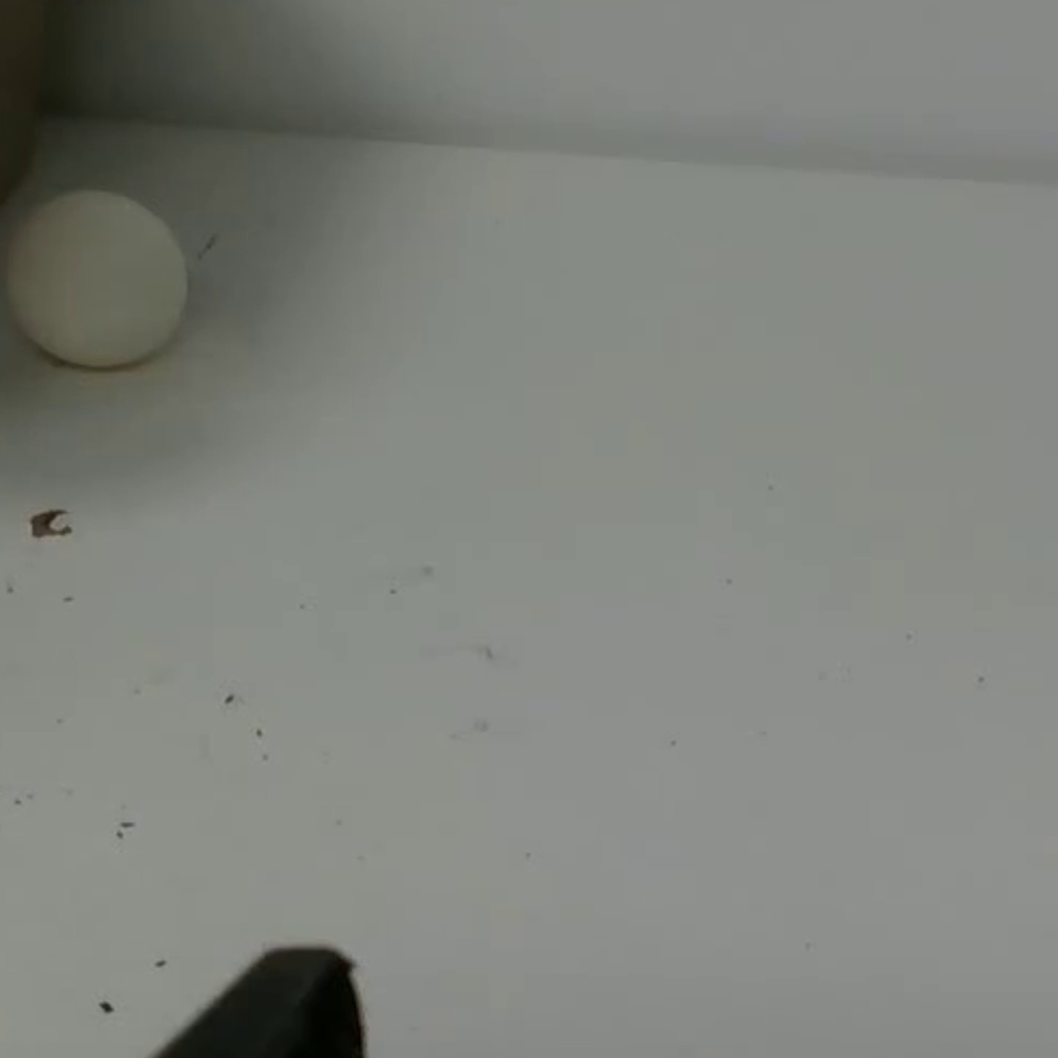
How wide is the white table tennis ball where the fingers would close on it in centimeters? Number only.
4.0
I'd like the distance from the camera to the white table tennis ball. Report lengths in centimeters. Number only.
45.5
